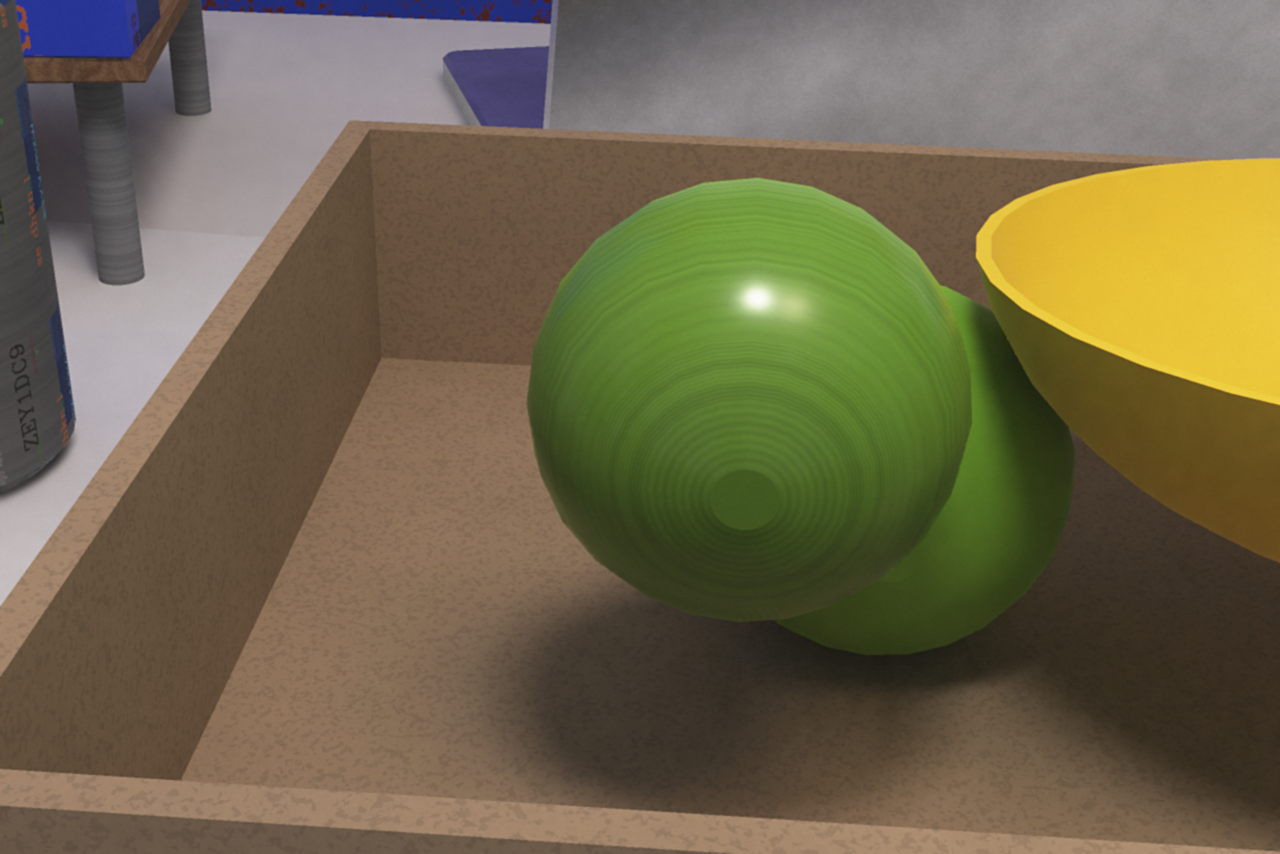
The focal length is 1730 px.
Please give distance of the spot at (1266, 8) from the spot at (837, 189). (Unit: millimetres)
Around 223 mm.
Please give distance of the spot at (1274, 511) from the spot at (639, 160). (Unit: millimetres)
Around 245 mm.
Please give distance of the spot at (776, 303) from the spot at (712, 740). (Unit: millimetres)
Around 122 mm.
Given the spot at (973, 145) and the spot at (837, 189), return the one farther from the camera.
The spot at (973, 145), by depth.
what is distance of the spot at (1266, 8) to the camera
(Unit: millimetres)
About 614 mm from the camera.
Guess how far the spot at (776, 303) is from the lens. (Unit: millimetres)
277 mm, roughly.
Find the depth of the spot at (1274, 511). (Unit: millimetres)
The spot at (1274, 511) sits about 289 mm away.
the depth at the spot at (712, 740), in millimetres?
364 mm, roughly.
